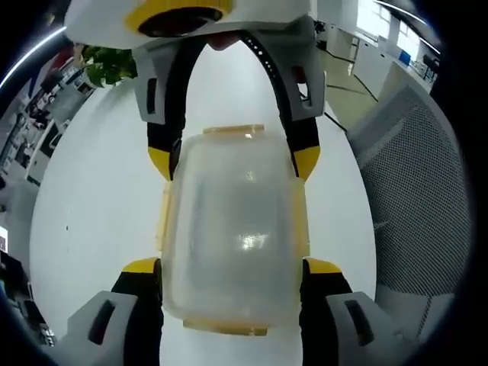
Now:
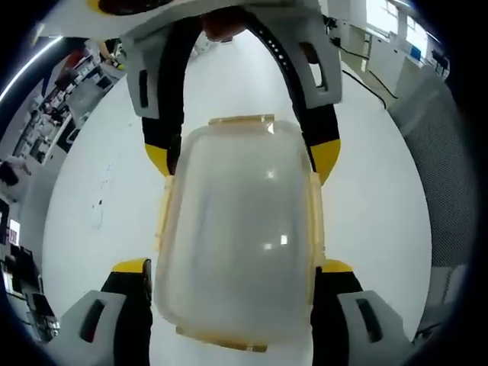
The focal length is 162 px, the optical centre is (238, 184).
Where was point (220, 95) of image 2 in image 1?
hidden
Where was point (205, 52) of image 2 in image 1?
hidden
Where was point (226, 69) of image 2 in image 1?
hidden
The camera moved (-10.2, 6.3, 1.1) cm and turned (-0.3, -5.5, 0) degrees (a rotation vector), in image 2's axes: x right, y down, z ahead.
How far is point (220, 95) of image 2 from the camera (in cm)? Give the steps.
Same point in image 1: hidden, so can't triangulate
Estimated depth ≈ 28.5 cm
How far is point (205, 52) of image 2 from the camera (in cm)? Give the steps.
Same point in image 1: hidden, so can't triangulate
Estimated depth ≈ 45.8 cm
